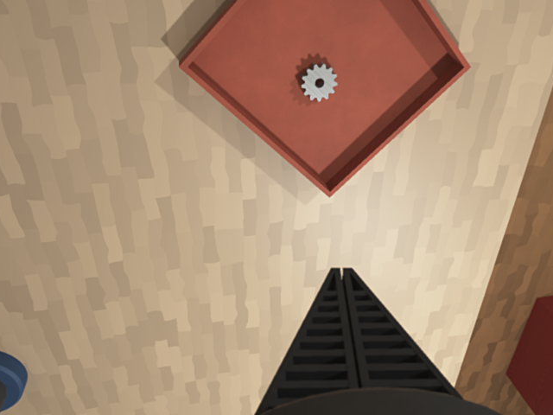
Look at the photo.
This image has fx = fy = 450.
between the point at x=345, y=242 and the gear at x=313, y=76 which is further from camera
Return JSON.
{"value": "point at x=345, y=242"}
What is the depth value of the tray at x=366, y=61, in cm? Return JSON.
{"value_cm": 40.1}
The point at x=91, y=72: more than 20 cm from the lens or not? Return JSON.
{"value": true}
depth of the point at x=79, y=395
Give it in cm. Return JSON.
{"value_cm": 56.2}
